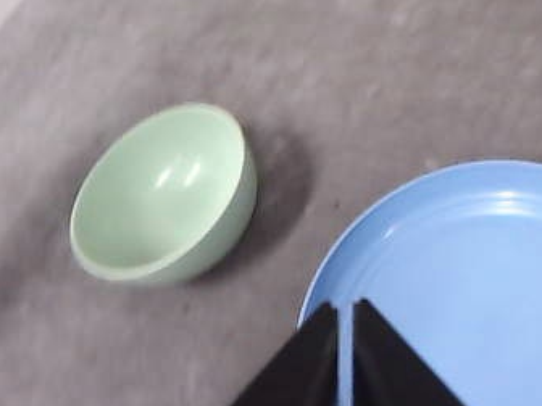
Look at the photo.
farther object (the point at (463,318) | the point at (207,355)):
the point at (207,355)
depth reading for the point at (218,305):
482 mm
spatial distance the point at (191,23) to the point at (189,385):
352 mm
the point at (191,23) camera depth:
675 mm
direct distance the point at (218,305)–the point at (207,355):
33 mm
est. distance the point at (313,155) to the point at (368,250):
108 mm
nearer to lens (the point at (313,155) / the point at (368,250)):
the point at (368,250)
